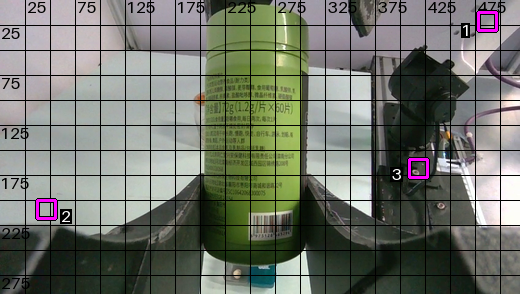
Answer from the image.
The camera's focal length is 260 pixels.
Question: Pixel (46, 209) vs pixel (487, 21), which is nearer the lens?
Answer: pixel (487, 21)

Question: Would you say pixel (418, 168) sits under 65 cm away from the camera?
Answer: yes

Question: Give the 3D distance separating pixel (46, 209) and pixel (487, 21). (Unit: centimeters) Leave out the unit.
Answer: 64.0

